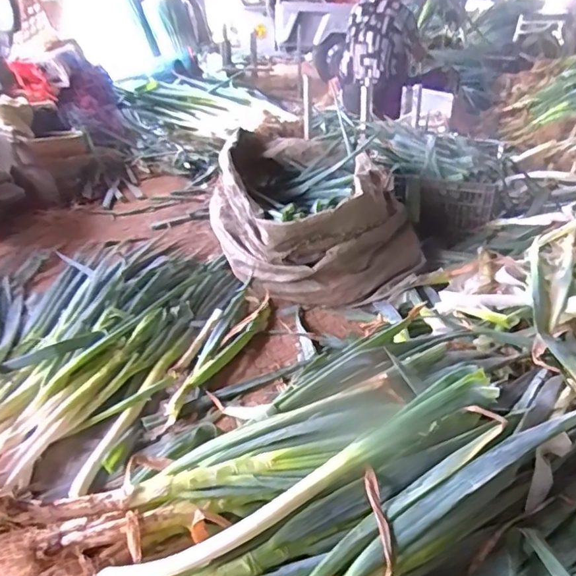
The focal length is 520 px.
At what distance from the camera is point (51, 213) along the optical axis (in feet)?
6.993

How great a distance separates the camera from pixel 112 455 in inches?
41.82

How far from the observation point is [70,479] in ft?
3.384

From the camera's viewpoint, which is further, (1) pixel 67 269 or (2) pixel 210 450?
(1) pixel 67 269

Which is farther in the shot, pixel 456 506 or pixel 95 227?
pixel 95 227

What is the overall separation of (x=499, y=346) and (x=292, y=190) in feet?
2.701

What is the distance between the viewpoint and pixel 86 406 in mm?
1181

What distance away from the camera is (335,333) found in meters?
1.468

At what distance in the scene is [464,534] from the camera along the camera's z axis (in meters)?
0.770

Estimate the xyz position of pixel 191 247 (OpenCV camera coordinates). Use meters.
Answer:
(-0.338, -0.142, 1.900)

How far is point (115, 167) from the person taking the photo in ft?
8.200

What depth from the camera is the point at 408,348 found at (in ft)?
3.659

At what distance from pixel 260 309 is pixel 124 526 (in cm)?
81.8

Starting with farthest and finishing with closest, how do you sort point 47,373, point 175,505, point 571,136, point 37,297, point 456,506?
point 571,136 → point 37,297 → point 47,373 → point 175,505 → point 456,506

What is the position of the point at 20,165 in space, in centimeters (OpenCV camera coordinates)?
(-101.7, -46.5, 212.5)

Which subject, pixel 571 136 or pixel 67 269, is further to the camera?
pixel 571 136

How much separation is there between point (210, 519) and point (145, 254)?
110.7 cm

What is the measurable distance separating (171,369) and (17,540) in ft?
1.820

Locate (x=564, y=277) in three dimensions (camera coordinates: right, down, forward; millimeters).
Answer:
(709, -28, 1286)

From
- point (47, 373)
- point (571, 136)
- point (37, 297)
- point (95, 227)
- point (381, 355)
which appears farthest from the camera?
point (571, 136)

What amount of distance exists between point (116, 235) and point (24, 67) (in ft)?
3.073

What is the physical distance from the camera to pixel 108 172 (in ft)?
8.136

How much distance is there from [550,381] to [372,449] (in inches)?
17.72
